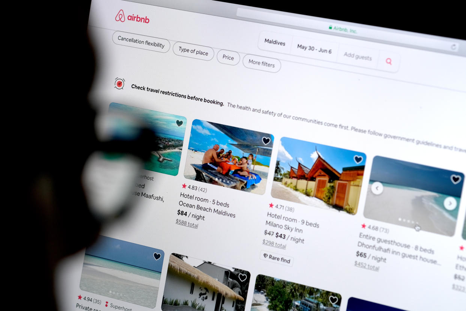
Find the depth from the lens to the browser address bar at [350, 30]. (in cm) Estimated at 24.7 centimeters.
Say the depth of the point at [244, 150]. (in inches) The depth is 10.0 inches.
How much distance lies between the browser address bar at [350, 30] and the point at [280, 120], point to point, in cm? 7.8 centimeters or so.
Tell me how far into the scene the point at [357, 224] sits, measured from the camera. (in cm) I'd estimate 24.2 centimeters.
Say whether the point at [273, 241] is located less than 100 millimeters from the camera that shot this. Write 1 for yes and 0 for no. 0
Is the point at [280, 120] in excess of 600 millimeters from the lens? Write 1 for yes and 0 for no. 0
